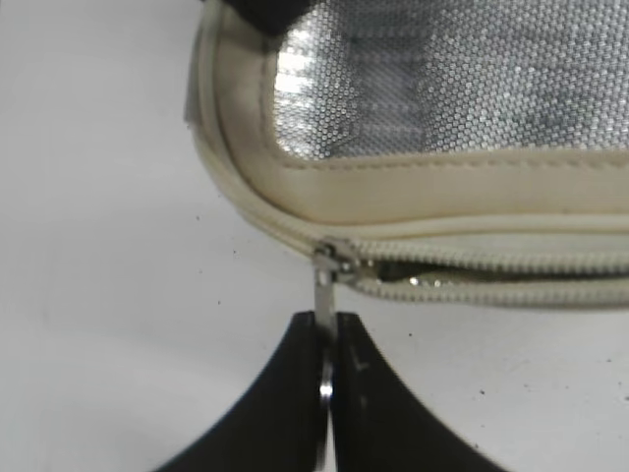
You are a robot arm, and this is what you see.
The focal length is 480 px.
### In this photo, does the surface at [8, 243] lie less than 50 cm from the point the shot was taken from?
Yep.

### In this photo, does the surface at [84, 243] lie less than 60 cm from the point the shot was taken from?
Yep.

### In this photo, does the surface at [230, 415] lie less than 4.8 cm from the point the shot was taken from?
Nope.

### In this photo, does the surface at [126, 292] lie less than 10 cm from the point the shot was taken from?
Nope.

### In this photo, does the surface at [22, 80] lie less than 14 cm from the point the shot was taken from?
Nope.

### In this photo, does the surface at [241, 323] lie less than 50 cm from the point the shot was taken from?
Yep.

